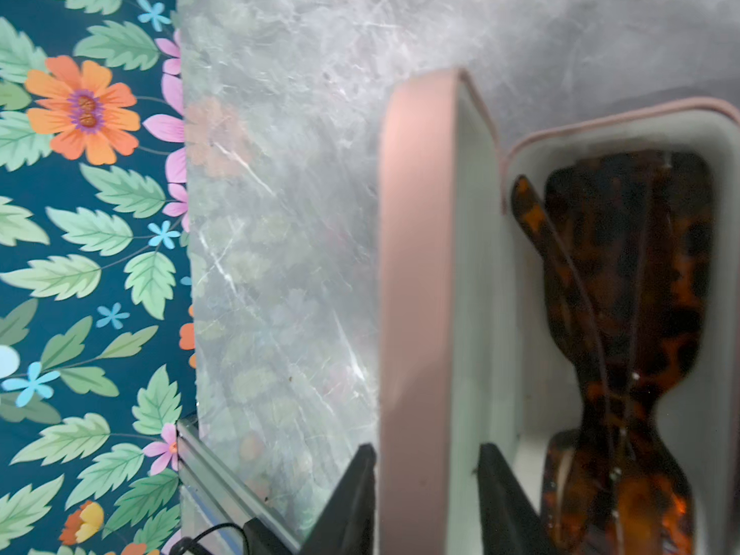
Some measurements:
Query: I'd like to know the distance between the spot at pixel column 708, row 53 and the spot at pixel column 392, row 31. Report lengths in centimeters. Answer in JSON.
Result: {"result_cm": 13.3}
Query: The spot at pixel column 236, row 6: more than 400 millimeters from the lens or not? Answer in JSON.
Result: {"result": false}
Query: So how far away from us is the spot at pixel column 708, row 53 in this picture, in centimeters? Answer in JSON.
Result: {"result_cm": 8.3}
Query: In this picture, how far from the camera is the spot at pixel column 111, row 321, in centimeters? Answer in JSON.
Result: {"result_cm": 44.6}
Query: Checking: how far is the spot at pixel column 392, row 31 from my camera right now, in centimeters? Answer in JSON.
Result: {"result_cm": 17.0}
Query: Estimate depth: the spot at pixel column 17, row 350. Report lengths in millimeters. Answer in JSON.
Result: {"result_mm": 401}
